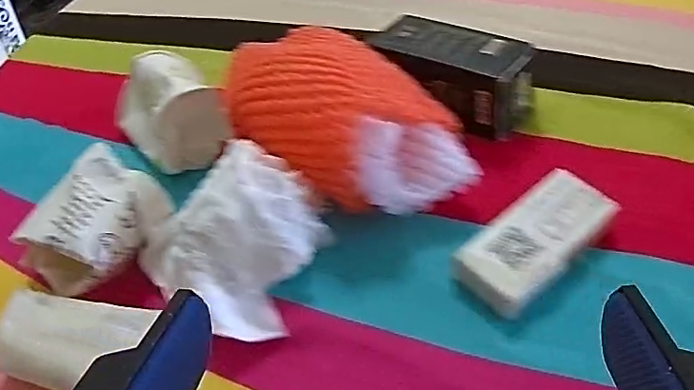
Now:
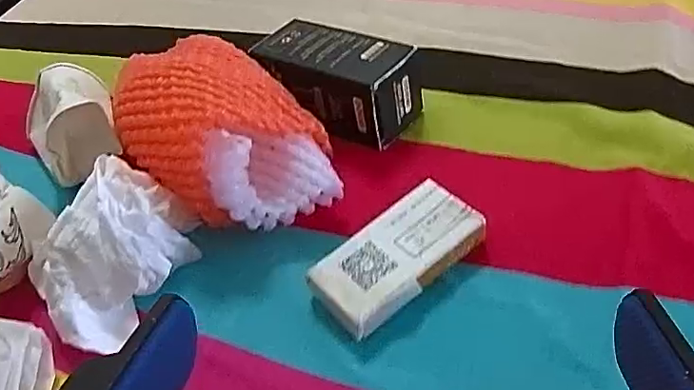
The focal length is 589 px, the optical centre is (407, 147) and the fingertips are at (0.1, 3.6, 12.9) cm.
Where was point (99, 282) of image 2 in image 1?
[236, 267]
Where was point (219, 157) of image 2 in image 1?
[367, 142]
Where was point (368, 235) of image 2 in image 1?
[510, 220]
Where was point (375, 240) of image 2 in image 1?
[518, 224]
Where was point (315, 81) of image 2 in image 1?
[439, 74]
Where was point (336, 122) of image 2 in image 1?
[460, 114]
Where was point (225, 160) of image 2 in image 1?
[372, 145]
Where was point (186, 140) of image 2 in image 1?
[331, 124]
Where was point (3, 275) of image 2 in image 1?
[118, 261]
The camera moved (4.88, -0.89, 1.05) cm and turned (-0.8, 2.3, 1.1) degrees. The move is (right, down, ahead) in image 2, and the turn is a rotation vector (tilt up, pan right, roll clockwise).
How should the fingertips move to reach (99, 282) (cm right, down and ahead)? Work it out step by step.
Same point in image 1: (236, 267)
Lens distortion: too large to triangulate
Estimated depth ≈ 20.4 cm
Right of the camera ≈ -12.1 cm
Down from the camera ≈ 5.3 cm
Offset = (right, down, depth) − fingertips = (-12.1, 5.3, 20.4) − (0.1, 3.6, 12.9) = (-12.2, 1.7, 7.5) cm
Would the fingertips close on that exact spot? no
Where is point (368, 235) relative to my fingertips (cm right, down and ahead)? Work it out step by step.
Same point in image 1: (510, 220)
Lens distortion: small
Corrected for the turn = (510, 220) rotated by (0.8, -2.3, -1.1) degrees = (487, 209)
Disparity in x = 487 − 368 = 119 px
Pixels from centre = 487 − 407 = 80 px
Depth = (focal length × move right − pixels from centre × move ahead) / disparity = (589 × 4.88 − 80 × 1.05) / 119 = (2874.32 − 84) / 119 = 2790.32 / 119 = 23.4 cm
Right of the camera = (x − centre x) × depth / focal length = (368 − 407) × 23.4 / 589 = -1.5 cm
Down from the camera = (y − centre y) × depth / focal length = (235 − 147) × 23.4 / 589 = 3.5 cm
Offset = (right, down, depth) − fingertips = (-1.5, 3.5, 23.4) − (0.1, 3.6, 12.9) = (-1.6, -0.1, 10.5) cm
Would the fingertips close on that exact spot? no
